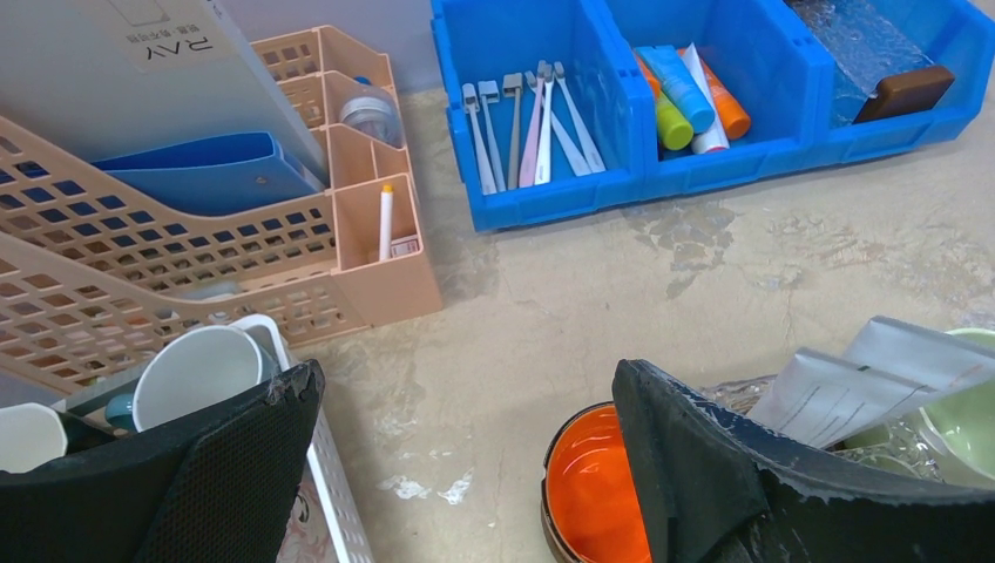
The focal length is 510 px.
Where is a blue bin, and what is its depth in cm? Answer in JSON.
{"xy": [765, 53], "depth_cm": 46.0}
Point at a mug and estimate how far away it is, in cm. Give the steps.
Position in the image: (216, 363)
Opposite edges: (104, 413), (256, 342)
Span in pixels = sqrt((256 - 104)^2 + (413 - 342)^2) = 168 px
Real span ≈ 11.1 cm
Distance from the camera = focal length * real span / span in pixels = 510 * 11.1 / 168 = 33.7 cm
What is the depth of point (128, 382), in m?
0.34
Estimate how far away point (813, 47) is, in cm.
41.5
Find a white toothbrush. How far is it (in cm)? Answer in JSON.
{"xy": [591, 155], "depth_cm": 50.8}
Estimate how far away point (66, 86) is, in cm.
29.4
